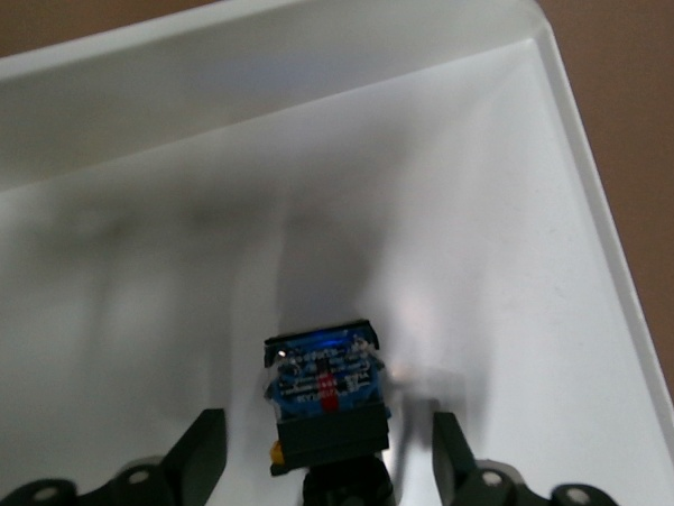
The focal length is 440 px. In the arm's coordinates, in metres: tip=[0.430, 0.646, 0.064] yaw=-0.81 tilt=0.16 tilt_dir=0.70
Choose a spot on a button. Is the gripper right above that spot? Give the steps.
Button: at (328, 405)
Going straight down, the gripper lands at: (333, 429)
Gap right in the picture ~ 0.000 m
Gap up in the picture ~ 0.018 m
Picture right, in the arm's axes = (cos(yaw), sin(yaw)) = (cos(-0.81), sin(-0.81)) = (0.689, -0.724)
Picture up, in the arm's axes = (-sin(yaw), cos(yaw)) = (0.724, 0.689)
Move = gap right * picture right + gap up * picture up = 0.000 * (0.689, -0.724) + 0.018 * (0.724, 0.689) = (0.013, 0.012) m
Target = tip + move = (0.430, 0.646) + (0.013, 0.012) = (0.443, 0.658) m
Length of the move = sqrt(0.013**2 + 0.012**2) = 0.018 m
Lined up (within 0.02 m)? 0.018 < 0.02, so yes
